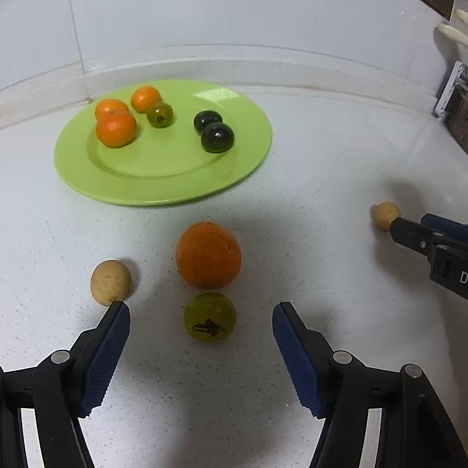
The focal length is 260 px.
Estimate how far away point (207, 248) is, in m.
0.14
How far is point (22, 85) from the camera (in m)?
0.27
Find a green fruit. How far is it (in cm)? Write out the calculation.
Location: (209, 318)
Opposite edges: (182, 316), (236, 316)
Size in pixels = 236 - 182 = 54 px
Actual size ~ 2.9 cm
Distance = focal length * actual size / size in pixels = 260 * 2.9 / 54 = 14.0 cm
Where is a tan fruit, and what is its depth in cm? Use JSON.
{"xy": [111, 282], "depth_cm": 14.5}
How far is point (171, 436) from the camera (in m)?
0.12
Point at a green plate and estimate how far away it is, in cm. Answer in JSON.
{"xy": [238, 162], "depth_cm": 21.3}
